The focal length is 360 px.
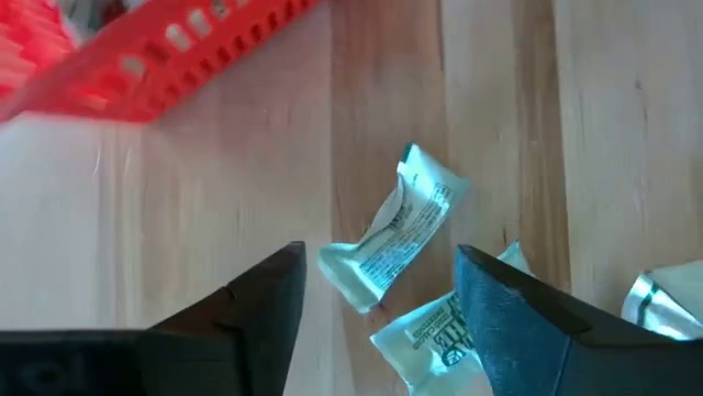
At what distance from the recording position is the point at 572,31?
0.448 feet

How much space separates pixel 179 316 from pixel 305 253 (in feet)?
0.196

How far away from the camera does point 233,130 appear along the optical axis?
0.134m

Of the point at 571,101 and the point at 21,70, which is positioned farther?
the point at 571,101

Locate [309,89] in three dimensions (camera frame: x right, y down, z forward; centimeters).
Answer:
(-1.7, -4.2, 13.5)

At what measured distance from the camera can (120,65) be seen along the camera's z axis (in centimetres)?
9.0

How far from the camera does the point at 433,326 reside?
119mm

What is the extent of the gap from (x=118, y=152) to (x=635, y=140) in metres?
0.195

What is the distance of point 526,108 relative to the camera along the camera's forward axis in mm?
134

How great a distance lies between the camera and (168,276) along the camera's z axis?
12.9cm

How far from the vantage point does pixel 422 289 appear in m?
0.128

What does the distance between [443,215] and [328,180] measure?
1.72 inches

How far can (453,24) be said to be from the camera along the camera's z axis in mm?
137

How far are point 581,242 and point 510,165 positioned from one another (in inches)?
1.50

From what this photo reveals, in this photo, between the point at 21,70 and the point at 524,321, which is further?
the point at 21,70

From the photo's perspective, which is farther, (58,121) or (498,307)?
(58,121)

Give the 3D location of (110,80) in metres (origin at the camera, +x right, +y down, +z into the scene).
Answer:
(-0.064, -0.032, 0.093)
